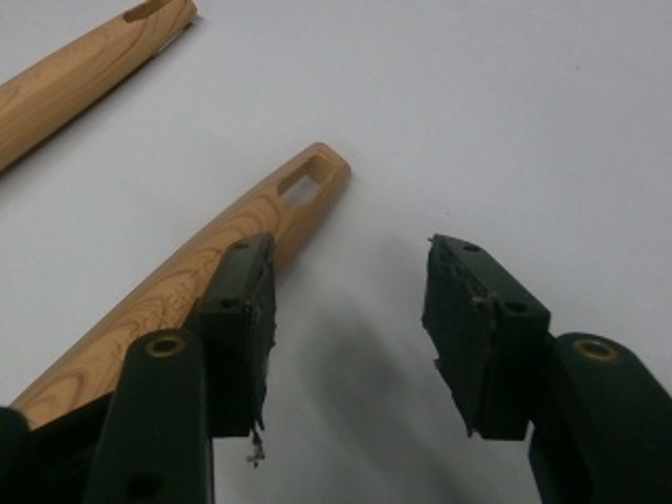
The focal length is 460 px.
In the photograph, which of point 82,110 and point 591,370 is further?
point 82,110

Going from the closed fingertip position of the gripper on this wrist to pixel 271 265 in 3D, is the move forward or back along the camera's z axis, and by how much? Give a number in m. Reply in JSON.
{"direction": "back", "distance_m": 0.019}

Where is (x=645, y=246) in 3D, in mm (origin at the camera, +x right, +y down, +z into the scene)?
(93, -2, 143)

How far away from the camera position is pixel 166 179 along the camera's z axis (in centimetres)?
15.1

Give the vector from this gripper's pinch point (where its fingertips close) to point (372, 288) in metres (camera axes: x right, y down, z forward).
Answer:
(0.009, 0.004, 0.021)

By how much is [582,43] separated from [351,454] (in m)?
0.179

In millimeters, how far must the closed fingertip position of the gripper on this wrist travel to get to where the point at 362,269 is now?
25

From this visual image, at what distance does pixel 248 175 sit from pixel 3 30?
13.8cm

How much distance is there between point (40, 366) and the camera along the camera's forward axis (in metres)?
0.120

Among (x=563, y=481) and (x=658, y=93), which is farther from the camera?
(x=658, y=93)

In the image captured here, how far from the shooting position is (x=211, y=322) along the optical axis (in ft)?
0.234

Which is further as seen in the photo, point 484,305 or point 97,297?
point 97,297

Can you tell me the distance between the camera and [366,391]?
12.0cm

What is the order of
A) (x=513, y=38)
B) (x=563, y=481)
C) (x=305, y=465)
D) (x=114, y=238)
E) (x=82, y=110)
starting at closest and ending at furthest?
(x=563, y=481) → (x=305, y=465) → (x=114, y=238) → (x=82, y=110) → (x=513, y=38)

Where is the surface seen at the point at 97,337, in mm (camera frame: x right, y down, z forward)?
(-55, 20, 101)

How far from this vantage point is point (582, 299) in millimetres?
135

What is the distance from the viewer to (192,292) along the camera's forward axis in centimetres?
10.6

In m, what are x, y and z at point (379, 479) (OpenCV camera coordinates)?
(0.010, 0.055, 0.110)

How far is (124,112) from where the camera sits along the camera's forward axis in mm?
165

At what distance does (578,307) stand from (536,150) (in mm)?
57

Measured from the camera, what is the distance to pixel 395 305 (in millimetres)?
132

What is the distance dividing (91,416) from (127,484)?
0.020m

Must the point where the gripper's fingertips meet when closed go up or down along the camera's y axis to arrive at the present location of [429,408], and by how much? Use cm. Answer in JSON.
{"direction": "down", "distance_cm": 3.4}

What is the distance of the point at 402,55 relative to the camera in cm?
18.2

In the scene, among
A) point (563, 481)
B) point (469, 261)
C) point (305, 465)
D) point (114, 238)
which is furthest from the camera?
point (114, 238)

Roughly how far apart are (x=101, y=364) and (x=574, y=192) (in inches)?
5.74

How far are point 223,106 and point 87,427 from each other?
13.2 centimetres
